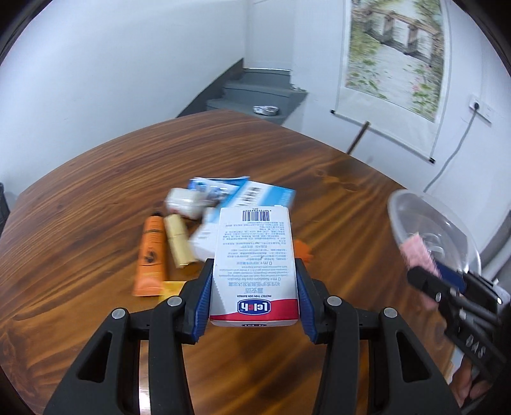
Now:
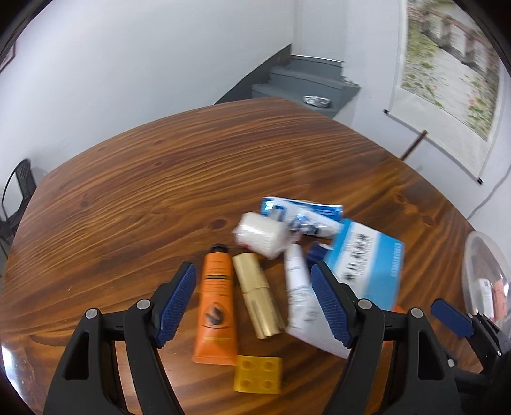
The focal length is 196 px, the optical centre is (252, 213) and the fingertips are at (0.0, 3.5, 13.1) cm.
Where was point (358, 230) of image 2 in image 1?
[252, 185]
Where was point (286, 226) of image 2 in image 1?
[200, 193]
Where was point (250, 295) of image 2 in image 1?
[172, 239]
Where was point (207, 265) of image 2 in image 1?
[145, 225]
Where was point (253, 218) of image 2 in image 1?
[178, 191]
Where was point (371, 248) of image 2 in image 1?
[261, 194]
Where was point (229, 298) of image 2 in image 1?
[160, 244]
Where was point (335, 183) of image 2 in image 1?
[257, 167]
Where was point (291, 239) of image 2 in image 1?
[207, 203]
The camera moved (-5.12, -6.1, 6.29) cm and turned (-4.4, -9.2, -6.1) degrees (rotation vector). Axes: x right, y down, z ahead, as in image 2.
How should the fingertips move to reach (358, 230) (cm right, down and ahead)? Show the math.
In image 1: (252, 185)
Lens distortion: too large to triangulate
Depth by eye ≈ 15.0 cm
Right of the camera ≈ 9.1 cm
Down from the camera ≈ 1.5 cm
From the fingertips = (right, down, depth) − fingertips = (9.1, 1.5, 15.0) − (0.0, 3.5, 13.1) = (9.1, -2.0, 1.9) cm
Is that point where the fingertips would close? no
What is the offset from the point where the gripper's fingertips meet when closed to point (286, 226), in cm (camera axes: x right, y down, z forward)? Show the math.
In image 1: (200, 193)
Lens distortion: small
With the camera's turn undone = (200, 193) rotated by (4.4, 9.2, 6.1) degrees = (235, 175)
Disparity in x = 235 − 286 = -51 px
Pixels from centre = 235 − 252 = -17 px
Depth = (focal length × move right − pixels from centre × move ahead) ÷ disparity = (196 × (-5.12) − (-17) × 6.29) ÷ (-51) = (-1003.52 − (-106.93)) ÷ (-51) = -896.59 ÷ (-51) = 17.6 cm
Right of the camera = (x − centre x) × depth ÷ focal length = (286 − 252) × 17.6 ÷ 196 = 3.1 cm
Down from the camera = (y − centre y) × depth ÷ focal length = (226 − 213) × 17.6 ÷ 196 = 1.2 cm
From the fingertips = (right, down, depth) − fingertips = (3.1, 1.2, 17.6) − (0.0, 3.5, 13.1) = (3.1, -2.3, 4.5) cm
Is that point where the fingertips would close? no
